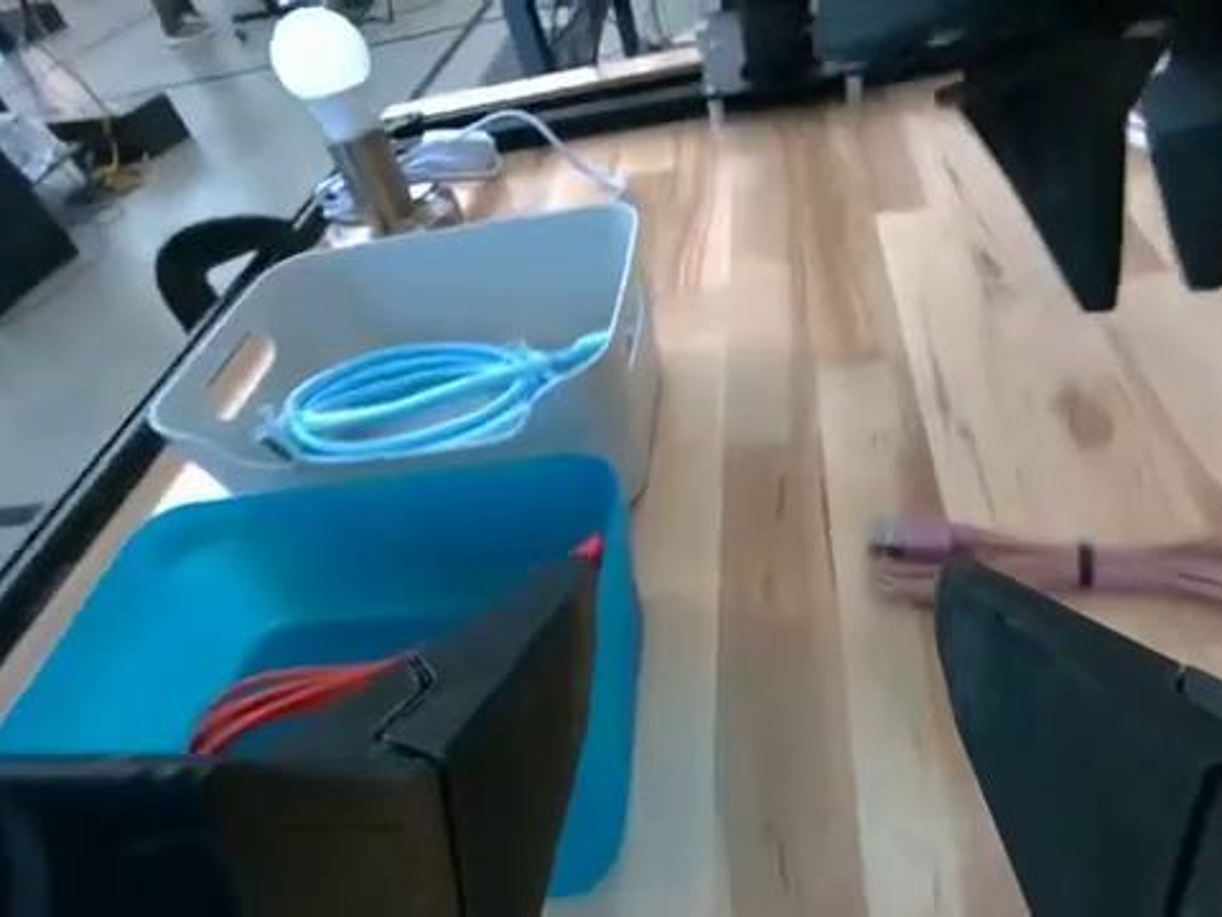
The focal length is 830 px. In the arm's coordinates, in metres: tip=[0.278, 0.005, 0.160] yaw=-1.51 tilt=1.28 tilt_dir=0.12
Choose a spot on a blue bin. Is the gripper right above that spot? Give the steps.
Blue bin: pixel (182, 610)
Going straight down, the gripper lands: below the picture
Gap right in the picture ≈ -0.235 m
Gap up in the picture ≈ 0.142 m
Picture right, in the arm's axes = (cos(yaw), sin(yaw)) = (cos(-1.51), sin(-1.51)) = (0.061, -0.998)
Picture up, in the arm's axes = (-sin(yaw), cos(yaw)) = (0.998, 0.061)
Move = gap right × picture right + gap up × picture up = -0.235 × (0.061, -0.998) + 0.142 × (0.998, 0.061) = (0.127, 0.243) m
New position = tip + move = (0.278, 0.005) + (0.127, 0.243) = (0.405, 0.248) m
Length of the move = √(0.127² + 0.243²) = 0.274 m
Lined up (within 0.02 m)? 0.274 ≥ 0.02, so no
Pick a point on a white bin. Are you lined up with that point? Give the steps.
White bin: pixel (589, 284)
Going straight down, the gripper lands: below the picture
Gap right in the picture ≈ -0.084 m
Gap up in the picture ≈ 0.319 m
Picture right, in the arm's axes = (cos(yaw), sin(yaw)) = (cos(-1.51), sin(-1.51)) = (0.061, -0.998)
Picture up, in the arm's axes = (-sin(yaw), cos(yaw)) = (0.998, 0.061)
Move = gap right × picture right + gap up × picture up = -0.084 × (0.061, -0.998) + 0.319 × (0.998, 0.061) = (0.313, 0.103) m
New position = tip + move = (0.278, 0.005) + (0.313, 0.103) = (0.591, 0.108) m
Length of the move = √(0.313² + 0.103²) = 0.330 m
Lined up (within 0.02 m)? 0.330 ≥ 0.02, so no
